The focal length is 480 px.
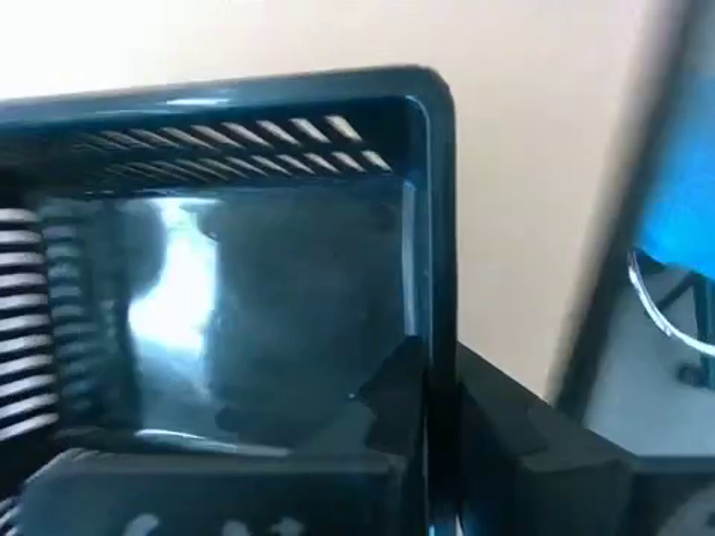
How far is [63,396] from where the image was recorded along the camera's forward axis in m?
0.194

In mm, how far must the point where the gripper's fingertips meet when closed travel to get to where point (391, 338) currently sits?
63

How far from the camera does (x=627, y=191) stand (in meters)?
0.174

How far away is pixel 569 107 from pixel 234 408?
166mm

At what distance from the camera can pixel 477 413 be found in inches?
2.71

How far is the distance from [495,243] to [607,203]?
45mm

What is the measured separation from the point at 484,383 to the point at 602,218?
0.126 m

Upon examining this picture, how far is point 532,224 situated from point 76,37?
0.167 metres

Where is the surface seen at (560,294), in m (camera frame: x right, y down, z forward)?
(0.078, 0.010, 0.179)

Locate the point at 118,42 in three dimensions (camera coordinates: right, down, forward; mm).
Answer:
(-78, -74, 163)

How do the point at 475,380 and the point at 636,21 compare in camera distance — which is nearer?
the point at 475,380

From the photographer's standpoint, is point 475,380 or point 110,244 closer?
point 475,380

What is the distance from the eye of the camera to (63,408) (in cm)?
19.4

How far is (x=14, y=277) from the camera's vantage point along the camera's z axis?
0.595 ft

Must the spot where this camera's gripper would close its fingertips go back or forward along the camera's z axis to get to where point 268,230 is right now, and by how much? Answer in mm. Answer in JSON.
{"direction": "forward", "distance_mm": 64}

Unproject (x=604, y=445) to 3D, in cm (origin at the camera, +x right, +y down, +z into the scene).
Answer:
(3.1, 2.2, 5.8)

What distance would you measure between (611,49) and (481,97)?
50mm

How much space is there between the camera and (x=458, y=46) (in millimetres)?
166

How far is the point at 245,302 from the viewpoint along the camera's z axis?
17.9cm

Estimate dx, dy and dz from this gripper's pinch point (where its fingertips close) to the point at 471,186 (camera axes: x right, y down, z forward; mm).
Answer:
(25, -49, 64)

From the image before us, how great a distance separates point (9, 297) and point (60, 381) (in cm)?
3.8

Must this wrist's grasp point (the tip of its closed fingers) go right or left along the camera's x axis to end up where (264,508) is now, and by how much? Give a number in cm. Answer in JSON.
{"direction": "left", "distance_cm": 2.3}

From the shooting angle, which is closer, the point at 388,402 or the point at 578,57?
the point at 388,402

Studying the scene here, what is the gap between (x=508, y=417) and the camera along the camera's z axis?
0.218ft

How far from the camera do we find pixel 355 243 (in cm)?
16.8
